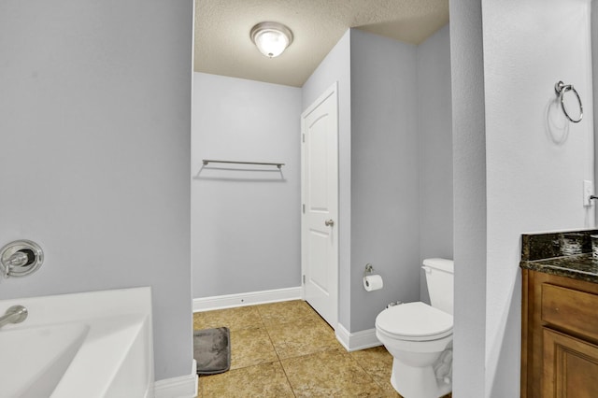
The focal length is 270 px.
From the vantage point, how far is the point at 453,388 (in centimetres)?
109

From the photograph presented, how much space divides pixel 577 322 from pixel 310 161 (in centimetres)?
220

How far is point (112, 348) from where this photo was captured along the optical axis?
94cm

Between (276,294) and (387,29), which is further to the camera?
(276,294)

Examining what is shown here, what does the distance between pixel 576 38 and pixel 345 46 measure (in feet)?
4.33

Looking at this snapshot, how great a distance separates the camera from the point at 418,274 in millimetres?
2170

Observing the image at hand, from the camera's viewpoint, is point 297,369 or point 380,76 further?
point 380,76

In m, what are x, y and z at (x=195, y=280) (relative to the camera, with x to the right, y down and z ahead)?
(-1.03, 0.81, 2.66)

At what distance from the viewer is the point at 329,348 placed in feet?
6.46

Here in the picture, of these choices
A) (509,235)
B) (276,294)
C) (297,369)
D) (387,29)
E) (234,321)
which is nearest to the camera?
(509,235)

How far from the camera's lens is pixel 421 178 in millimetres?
2180

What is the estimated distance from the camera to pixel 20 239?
1.17 metres

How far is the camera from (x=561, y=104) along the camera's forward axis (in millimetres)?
1192

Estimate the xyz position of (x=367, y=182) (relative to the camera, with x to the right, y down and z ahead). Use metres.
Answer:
(0.52, -0.12, 2.03)

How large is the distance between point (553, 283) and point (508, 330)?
0.78 ft

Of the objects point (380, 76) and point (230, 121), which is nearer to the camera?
point (380, 76)

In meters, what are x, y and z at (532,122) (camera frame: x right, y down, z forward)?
(0.96, -0.31, 1.10)

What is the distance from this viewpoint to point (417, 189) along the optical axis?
2193mm

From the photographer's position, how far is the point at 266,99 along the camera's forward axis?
9.68 ft

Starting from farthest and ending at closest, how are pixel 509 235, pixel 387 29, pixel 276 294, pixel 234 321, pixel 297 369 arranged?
pixel 276 294 → pixel 234 321 → pixel 387 29 → pixel 297 369 → pixel 509 235

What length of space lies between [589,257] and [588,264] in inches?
8.4

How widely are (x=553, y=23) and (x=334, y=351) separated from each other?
2199 millimetres

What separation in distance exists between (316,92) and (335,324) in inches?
84.1
